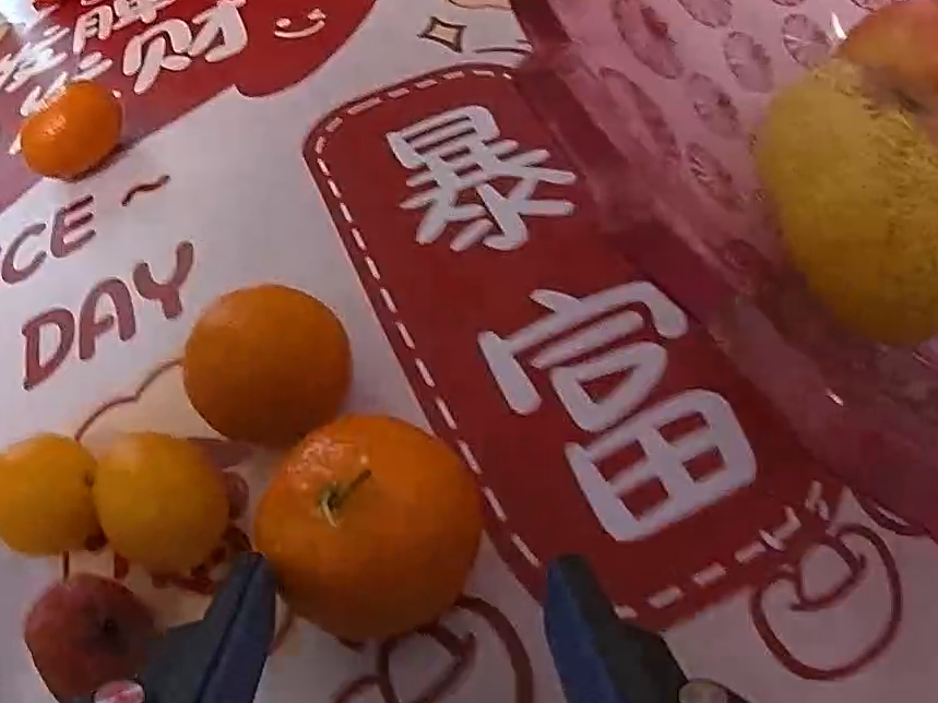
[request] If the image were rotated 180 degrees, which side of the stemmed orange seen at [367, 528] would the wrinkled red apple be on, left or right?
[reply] right
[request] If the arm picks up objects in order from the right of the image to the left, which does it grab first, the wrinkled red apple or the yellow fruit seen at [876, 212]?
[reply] the yellow fruit
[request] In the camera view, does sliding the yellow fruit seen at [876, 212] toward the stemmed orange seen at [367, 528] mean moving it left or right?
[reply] left
